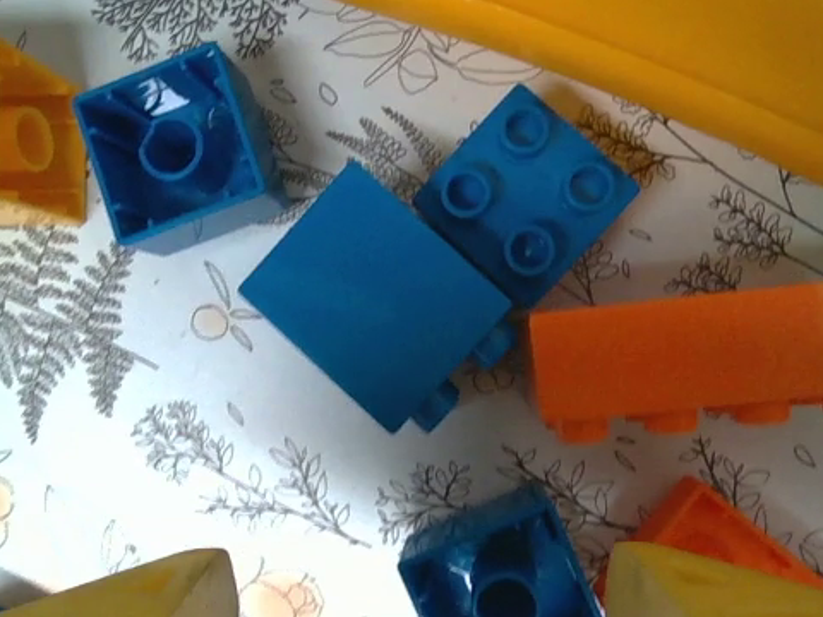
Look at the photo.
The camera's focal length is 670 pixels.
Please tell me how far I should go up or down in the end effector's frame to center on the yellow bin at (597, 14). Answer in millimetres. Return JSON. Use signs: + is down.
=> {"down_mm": -71}
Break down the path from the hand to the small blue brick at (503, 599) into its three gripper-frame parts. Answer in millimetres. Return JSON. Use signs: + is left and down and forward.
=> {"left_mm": -16, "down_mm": 29, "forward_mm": 22}
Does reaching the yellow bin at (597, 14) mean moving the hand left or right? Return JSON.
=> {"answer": "right"}
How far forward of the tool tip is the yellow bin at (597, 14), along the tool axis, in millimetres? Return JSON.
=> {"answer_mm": 51}
